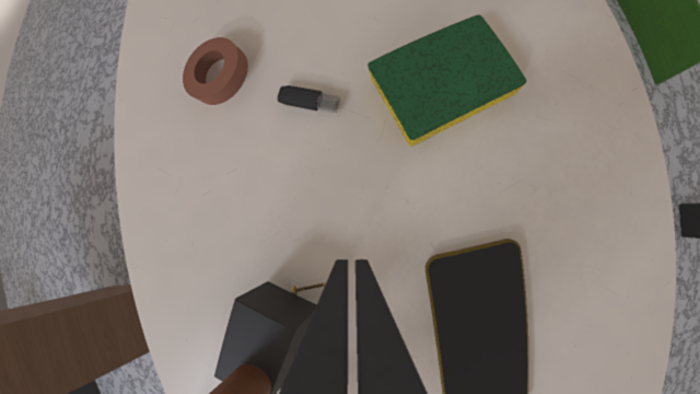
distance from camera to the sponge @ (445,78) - 7.4 inches.
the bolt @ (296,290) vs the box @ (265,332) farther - The bolt.
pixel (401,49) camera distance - 7.6 inches.
